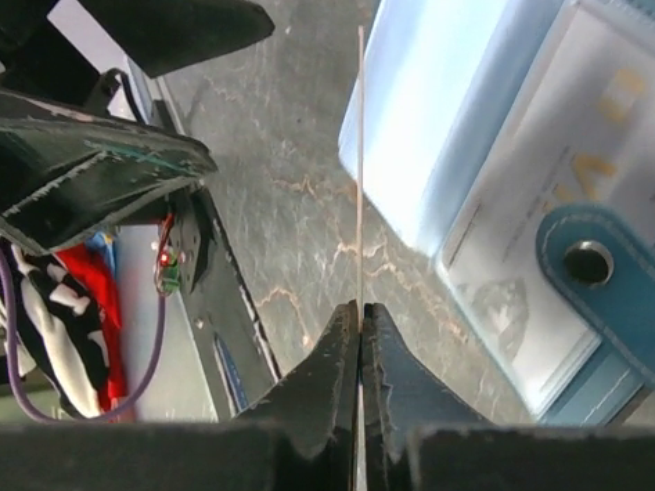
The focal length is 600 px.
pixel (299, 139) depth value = 12.1 inches
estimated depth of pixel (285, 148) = 12.7 inches
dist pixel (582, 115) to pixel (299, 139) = 7.4 inches
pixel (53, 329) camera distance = 34.0 inches
